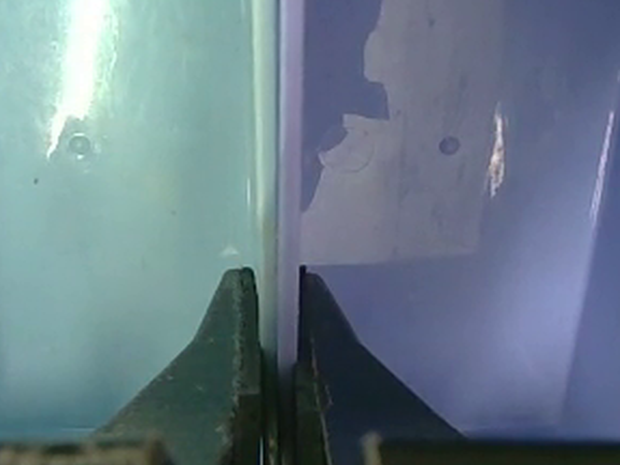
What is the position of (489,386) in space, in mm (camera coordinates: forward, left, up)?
(218, -46, -39)

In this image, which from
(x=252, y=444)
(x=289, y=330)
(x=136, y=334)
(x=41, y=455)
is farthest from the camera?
(x=136, y=334)

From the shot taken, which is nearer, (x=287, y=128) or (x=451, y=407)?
(x=287, y=128)

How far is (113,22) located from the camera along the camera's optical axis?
161 millimetres

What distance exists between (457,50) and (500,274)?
58 mm

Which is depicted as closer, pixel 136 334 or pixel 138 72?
pixel 138 72

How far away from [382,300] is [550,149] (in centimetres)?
5.2

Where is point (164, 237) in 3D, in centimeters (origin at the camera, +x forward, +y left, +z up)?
(18.9, 3.3, -0.1)

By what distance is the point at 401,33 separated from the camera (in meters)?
0.165

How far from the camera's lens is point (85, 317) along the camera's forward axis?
0.200 metres

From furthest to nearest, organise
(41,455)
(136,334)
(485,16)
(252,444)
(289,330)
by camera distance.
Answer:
(136,334), (485,16), (289,330), (252,444), (41,455)

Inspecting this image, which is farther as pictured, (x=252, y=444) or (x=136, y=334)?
(x=136, y=334)

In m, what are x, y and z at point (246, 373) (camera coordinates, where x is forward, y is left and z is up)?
(0.097, 0.007, -0.016)

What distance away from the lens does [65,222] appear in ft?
0.610

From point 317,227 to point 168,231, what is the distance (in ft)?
0.109

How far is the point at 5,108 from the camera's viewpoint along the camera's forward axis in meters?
0.170

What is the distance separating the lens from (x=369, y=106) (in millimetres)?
174

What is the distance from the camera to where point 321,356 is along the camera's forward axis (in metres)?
0.102

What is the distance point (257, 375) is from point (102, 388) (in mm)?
126

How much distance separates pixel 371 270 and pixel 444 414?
0.167 ft

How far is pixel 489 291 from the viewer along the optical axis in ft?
0.662

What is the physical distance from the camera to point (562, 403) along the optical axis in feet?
0.726

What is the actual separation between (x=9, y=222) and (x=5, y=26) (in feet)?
0.150
